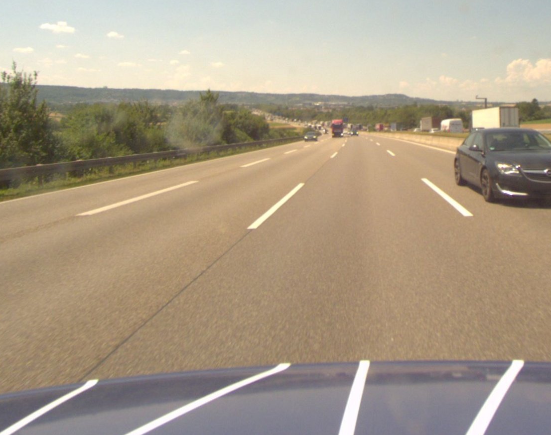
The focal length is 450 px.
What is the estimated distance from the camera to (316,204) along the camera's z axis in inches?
405

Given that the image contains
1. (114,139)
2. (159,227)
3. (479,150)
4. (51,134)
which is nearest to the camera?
(159,227)

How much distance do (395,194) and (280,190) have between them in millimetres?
3510

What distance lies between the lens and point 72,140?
79.9 ft

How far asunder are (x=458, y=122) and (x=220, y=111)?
1080 inches

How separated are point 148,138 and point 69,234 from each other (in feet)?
70.1

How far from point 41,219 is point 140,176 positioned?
31.4 feet

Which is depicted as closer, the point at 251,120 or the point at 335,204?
the point at 335,204

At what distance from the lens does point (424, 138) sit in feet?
138

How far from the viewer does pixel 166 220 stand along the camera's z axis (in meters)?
9.72

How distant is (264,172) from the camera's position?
62.6 feet

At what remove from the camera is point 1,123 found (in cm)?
1994

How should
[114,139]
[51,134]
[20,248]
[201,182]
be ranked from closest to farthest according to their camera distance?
1. [20,248]
2. [201,182]
3. [51,134]
4. [114,139]

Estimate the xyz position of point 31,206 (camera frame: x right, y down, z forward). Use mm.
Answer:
(-5905, -412, 13001)

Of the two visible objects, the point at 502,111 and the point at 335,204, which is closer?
the point at 335,204

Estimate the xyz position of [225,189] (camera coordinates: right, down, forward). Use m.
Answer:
(-1.33, -0.87, 14.12)

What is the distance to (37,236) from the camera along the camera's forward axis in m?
9.04

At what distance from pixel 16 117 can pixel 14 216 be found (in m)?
11.8

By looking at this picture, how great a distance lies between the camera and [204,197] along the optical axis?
12708mm

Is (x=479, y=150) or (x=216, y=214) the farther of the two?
(x=479, y=150)

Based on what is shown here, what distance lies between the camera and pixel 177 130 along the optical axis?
36.8 m

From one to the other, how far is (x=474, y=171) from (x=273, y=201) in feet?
16.6

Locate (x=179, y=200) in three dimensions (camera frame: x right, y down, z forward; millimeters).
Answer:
(-2290, -494, 12426)
